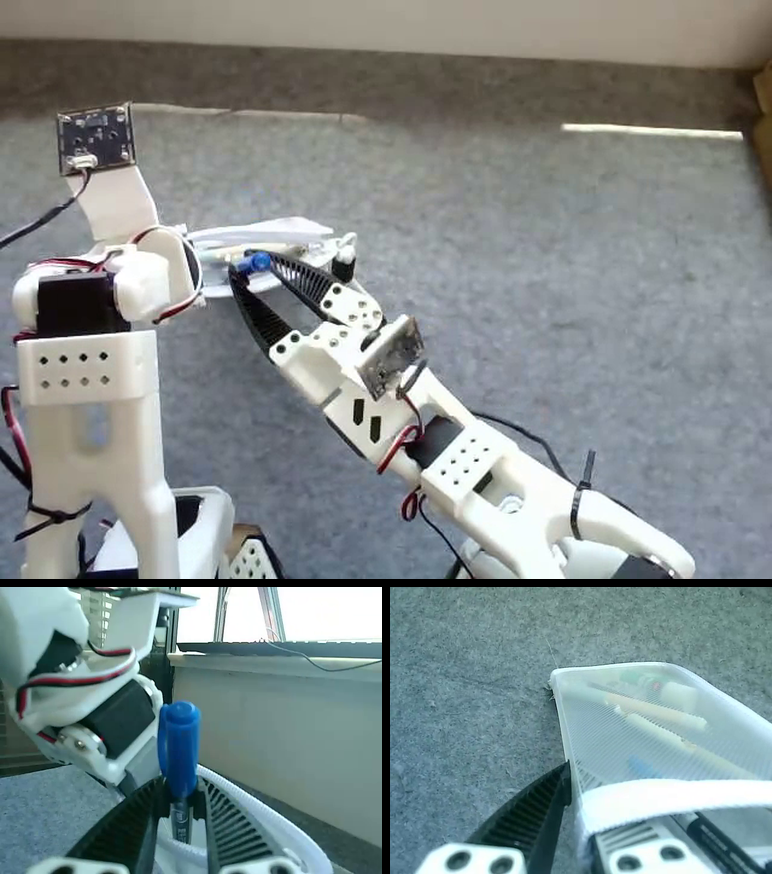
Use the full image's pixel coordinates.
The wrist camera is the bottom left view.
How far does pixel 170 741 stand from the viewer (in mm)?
107

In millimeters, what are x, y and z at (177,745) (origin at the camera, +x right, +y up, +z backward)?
(-9, -6, -107)

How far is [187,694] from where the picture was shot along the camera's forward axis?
2.282 ft

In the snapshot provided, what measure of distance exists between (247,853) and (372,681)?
0.38 meters

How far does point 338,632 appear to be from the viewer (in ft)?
2.21

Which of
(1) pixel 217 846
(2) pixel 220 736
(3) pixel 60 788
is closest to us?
(1) pixel 217 846

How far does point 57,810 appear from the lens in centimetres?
42.1

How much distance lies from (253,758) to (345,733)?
0.18 m

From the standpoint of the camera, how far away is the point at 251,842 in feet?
0.28

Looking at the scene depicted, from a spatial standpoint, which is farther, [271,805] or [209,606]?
[209,606]

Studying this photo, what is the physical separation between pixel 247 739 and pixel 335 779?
0.18 m

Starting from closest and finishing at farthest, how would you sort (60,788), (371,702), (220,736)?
1. (371,702)
2. (60,788)
3. (220,736)

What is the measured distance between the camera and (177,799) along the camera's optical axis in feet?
0.40

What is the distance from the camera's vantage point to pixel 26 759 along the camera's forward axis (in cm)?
59.3

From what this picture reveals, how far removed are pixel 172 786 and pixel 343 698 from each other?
1.267 ft

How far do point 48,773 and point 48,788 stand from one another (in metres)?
0.07

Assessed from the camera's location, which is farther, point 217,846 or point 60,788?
point 60,788

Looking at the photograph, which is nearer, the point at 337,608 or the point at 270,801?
the point at 270,801

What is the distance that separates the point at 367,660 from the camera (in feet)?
1.20

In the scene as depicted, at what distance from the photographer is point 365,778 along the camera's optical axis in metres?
0.40

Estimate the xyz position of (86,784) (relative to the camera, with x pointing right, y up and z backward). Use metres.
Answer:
(-0.215, -0.103, -0.516)

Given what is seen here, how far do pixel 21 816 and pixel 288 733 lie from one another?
0.45m

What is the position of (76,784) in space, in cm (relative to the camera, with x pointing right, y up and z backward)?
(-23.3, -10.1, -51.5)
